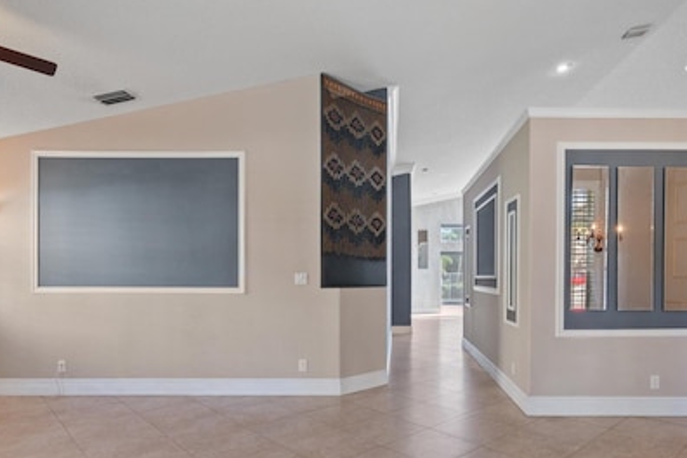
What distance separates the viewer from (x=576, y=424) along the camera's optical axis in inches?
127

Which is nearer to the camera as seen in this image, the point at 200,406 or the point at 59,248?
the point at 200,406

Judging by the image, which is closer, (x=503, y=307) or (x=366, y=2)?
(x=366, y=2)

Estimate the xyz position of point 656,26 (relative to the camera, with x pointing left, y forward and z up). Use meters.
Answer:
(-3.07, 4.10, 1.95)

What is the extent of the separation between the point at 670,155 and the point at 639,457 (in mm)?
2542

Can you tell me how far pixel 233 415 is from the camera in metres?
3.81

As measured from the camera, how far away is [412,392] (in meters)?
4.35

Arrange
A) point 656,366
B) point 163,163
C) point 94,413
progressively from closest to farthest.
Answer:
1. point 656,366
2. point 94,413
3. point 163,163

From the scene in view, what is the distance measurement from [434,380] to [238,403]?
2.20 meters

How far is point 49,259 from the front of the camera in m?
4.87

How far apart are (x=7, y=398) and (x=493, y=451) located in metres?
4.81

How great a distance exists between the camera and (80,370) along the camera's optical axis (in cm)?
469

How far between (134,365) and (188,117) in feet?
8.62

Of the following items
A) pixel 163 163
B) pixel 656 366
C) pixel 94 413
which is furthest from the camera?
pixel 163 163

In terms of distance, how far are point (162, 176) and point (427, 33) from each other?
2979 millimetres

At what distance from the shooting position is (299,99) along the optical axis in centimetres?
466

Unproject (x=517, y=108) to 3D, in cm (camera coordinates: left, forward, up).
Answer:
(-245, 595, 164)

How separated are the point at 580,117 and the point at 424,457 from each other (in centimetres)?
309

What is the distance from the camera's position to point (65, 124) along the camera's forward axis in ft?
16.3

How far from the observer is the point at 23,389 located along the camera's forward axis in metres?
4.74

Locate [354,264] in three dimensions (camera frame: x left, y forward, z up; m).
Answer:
(-0.15, 4.65, -0.41)

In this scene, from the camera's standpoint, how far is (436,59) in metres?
4.35

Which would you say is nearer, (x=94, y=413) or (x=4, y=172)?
(x=94, y=413)
